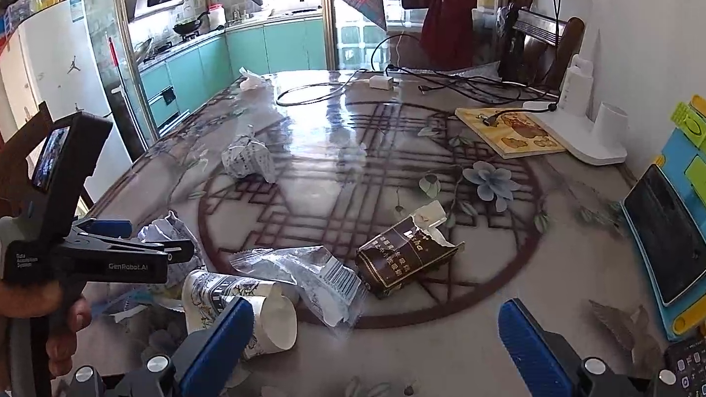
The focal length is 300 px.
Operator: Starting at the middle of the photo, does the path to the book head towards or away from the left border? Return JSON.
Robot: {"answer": "away from"}
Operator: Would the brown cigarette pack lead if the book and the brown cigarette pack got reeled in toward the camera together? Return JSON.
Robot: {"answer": "yes"}
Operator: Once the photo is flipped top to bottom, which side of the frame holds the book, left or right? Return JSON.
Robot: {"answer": "right"}
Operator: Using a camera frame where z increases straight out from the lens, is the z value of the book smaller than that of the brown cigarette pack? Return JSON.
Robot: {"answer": "no"}
